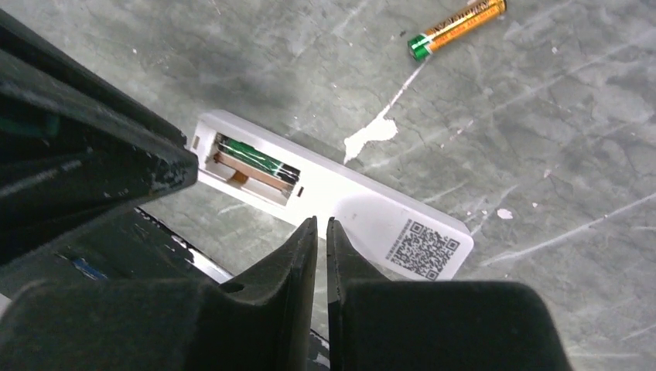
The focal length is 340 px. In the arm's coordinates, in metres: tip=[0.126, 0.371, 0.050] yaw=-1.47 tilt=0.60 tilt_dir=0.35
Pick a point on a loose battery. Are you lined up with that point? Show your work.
Loose battery: at (456, 28)
Going straight down, the gripper lands at: (329, 210)
Offset right in the image ≈ 0.055 m
Offset up in the image ≈ 0.084 m
Image right, in the arm's axes = (cos(yaw), sin(yaw)) = (cos(-1.47), sin(-1.47)) = (0.101, -0.995)
Image up, in the arm's axes = (-sin(yaw), cos(yaw)) = (0.995, 0.101)
Move = offset right × image right + offset up × image up = 0.055 × (0.101, -0.995) + 0.084 × (0.995, 0.101) = (0.089, -0.046) m
Target = tip + move = (0.126, 0.371) + (0.089, -0.046) = (0.215, 0.325) m
Distance to move = √(0.089² + (-0.046)²) = 0.100 m
Lined up (within 0.02 m)? 0.100 ≥ 0.02, so no
